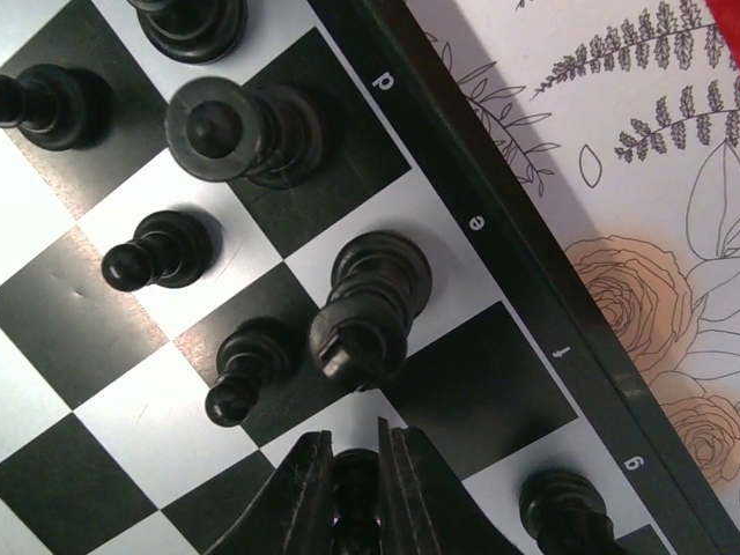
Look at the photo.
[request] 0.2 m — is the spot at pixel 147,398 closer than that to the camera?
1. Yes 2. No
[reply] 1.
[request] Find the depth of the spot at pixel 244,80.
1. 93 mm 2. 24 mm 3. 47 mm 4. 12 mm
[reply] 1.
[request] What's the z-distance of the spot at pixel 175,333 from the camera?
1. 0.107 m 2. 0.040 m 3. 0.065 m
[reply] 1.
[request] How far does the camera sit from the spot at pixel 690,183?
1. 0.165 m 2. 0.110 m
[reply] 2.
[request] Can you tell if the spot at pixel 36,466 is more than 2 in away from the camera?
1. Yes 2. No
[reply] 1.
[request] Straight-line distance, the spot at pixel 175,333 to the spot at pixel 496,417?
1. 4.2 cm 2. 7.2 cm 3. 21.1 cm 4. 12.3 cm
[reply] 2.
